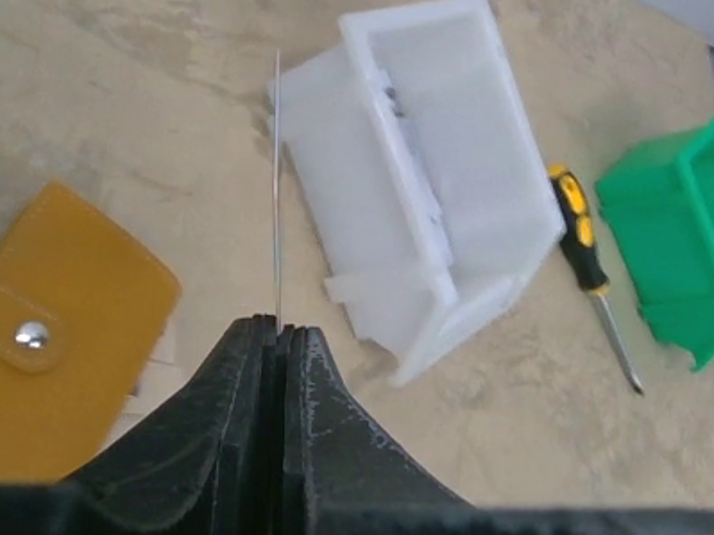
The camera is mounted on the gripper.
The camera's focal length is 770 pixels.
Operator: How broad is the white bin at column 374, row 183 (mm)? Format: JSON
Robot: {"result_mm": 132}
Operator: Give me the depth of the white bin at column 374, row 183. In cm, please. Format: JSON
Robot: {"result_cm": 37.2}
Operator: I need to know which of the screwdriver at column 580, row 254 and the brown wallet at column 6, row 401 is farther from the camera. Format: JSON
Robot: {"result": "screwdriver"}
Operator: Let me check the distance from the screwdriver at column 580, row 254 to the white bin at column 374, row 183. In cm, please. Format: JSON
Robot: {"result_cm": 25.5}
